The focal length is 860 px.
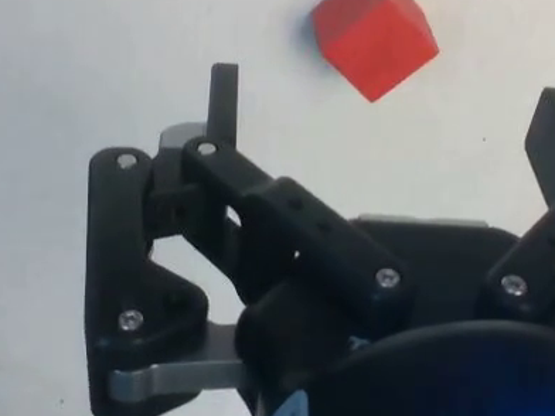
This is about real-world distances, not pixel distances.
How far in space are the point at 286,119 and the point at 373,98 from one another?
0.268 ft

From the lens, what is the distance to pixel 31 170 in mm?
586

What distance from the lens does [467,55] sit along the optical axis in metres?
0.547

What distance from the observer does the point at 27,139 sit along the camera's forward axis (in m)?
0.569

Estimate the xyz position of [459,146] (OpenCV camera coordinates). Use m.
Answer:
(0.125, -0.042, 0.592)

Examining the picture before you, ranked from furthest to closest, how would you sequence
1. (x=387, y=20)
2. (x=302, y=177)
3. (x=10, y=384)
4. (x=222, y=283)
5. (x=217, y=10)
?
(x=10, y=384)
(x=222, y=283)
(x=302, y=177)
(x=217, y=10)
(x=387, y=20)

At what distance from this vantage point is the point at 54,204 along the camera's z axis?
60.6cm

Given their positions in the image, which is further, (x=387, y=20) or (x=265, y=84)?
(x=265, y=84)

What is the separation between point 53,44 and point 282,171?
17.3 cm

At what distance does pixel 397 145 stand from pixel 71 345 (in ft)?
1.029

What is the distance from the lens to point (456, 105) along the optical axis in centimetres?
57.0

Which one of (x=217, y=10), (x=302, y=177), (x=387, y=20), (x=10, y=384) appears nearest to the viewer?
(x=387, y=20)

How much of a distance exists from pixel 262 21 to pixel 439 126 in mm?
143

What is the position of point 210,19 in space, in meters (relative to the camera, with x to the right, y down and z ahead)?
(-0.040, -0.114, 0.521)

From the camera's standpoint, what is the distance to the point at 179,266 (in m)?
0.650

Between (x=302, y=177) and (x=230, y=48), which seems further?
(x=302, y=177)

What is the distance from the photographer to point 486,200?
625 millimetres

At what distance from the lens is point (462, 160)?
1.968ft

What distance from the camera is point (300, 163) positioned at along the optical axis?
1.949ft

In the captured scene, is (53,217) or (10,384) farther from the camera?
(10,384)

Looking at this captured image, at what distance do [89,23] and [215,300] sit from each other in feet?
0.816

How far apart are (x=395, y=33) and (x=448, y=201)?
0.597 ft

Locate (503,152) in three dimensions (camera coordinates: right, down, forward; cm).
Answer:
(15.6, -3.9, 59.7)
